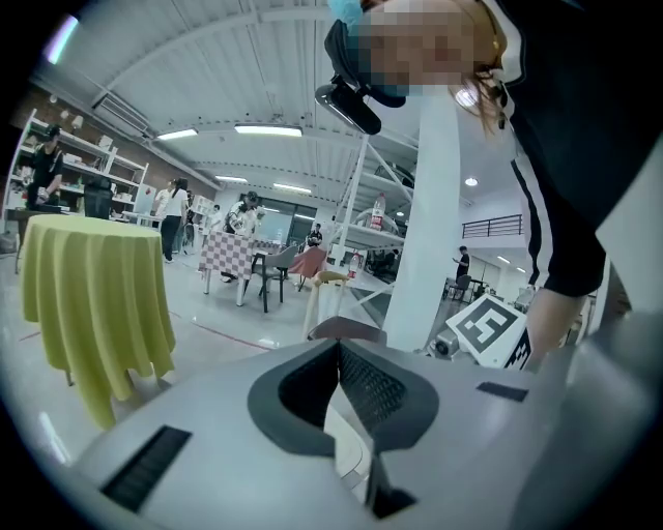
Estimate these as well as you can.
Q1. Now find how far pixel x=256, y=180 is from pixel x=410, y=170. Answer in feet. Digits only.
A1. 15.3

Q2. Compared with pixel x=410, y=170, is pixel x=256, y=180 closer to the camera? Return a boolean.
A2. False

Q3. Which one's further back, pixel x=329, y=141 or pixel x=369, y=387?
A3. pixel x=329, y=141

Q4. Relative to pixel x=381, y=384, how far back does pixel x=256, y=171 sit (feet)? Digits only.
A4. 12.7

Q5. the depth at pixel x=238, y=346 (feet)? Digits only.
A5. 3.1

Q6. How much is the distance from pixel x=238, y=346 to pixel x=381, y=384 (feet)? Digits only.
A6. 4.1

